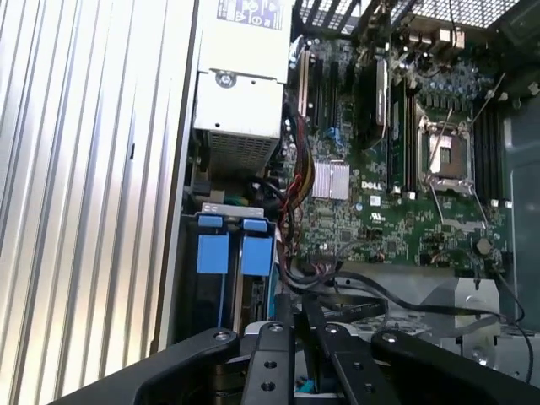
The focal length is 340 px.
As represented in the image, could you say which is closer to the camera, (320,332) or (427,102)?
(320,332)

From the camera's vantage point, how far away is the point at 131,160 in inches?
14.98

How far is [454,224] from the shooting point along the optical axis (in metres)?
0.42

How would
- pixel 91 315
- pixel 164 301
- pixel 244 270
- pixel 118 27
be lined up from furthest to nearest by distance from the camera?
pixel 118 27
pixel 91 315
pixel 244 270
pixel 164 301

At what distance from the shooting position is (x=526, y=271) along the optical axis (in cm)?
40.4

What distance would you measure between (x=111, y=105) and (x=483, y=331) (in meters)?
0.46

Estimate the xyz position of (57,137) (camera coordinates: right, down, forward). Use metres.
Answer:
(-0.235, -0.077, 0.367)

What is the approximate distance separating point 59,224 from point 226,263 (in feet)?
0.77

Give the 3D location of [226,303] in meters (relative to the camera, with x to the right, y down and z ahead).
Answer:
(-0.033, 0.074, 0.257)

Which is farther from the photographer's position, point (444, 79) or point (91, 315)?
point (444, 79)

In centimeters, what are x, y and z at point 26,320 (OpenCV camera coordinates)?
(-24.8, 11.6, 33.8)

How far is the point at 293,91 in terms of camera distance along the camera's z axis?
397mm

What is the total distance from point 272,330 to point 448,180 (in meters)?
0.39

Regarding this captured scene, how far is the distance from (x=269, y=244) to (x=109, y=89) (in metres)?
0.29

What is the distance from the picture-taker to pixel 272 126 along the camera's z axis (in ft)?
0.79

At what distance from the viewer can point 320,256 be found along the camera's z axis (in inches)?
14.88

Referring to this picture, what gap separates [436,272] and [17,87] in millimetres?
537

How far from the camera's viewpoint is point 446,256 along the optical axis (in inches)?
16.17

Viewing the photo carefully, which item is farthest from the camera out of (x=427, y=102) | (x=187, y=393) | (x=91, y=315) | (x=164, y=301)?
(x=427, y=102)

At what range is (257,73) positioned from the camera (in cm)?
24.3

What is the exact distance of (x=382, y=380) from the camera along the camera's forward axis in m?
0.08

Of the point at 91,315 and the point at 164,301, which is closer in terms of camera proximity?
the point at 164,301

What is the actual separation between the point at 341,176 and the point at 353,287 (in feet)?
0.43
